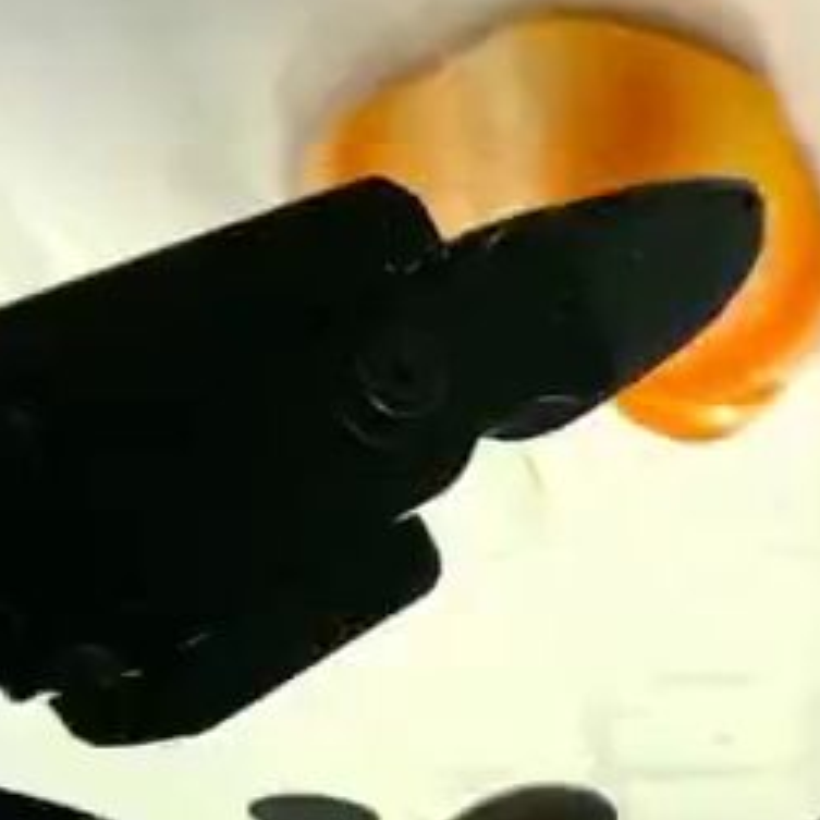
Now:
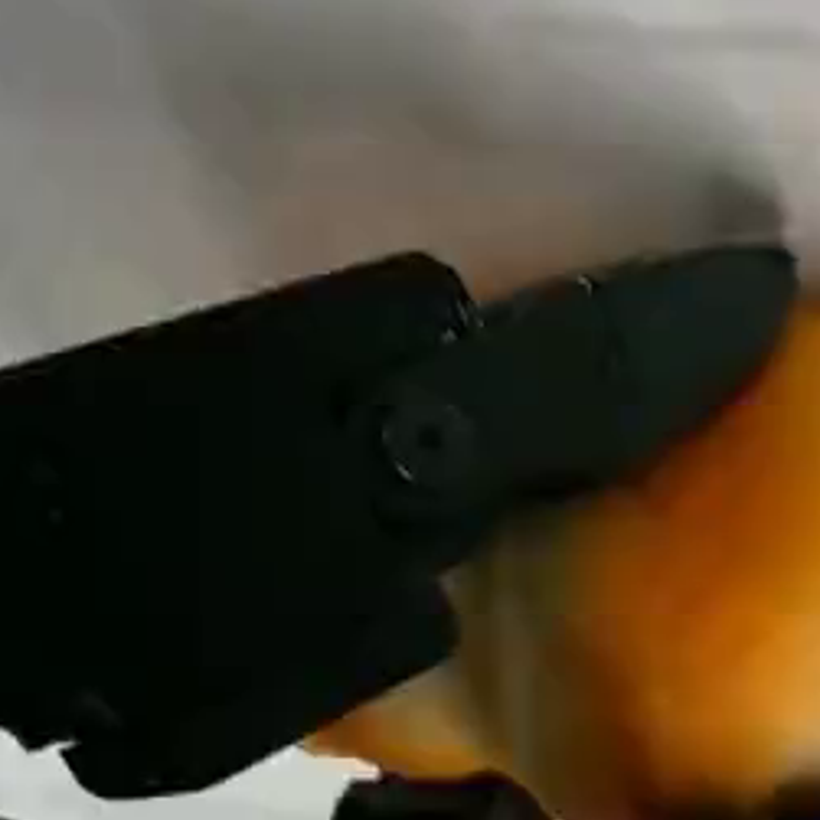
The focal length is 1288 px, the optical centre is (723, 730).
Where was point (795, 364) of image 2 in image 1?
[701, 139]
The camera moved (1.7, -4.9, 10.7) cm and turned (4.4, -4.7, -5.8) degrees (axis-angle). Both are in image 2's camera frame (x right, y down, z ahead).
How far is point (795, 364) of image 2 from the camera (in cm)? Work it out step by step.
In image 1: (701, 139)
Lens distortion: small
Without the rotation = (701, 139) rotated by (-4.4, 4.7, 5.8) degrees = (859, 259)
Parallax in y = 259 - 364 = -105 px
Pixels from centre = 259 - 730 = -471 px
Depth = (focal length × move down - pixels from centre × move ahead) / parallax = (1288 × (-4.9) - (-471) × 10.7) / (-105) = (-6311.2 - (-5039.7)) / (-105) = -1271.5 / (-105) = 12.1 cm
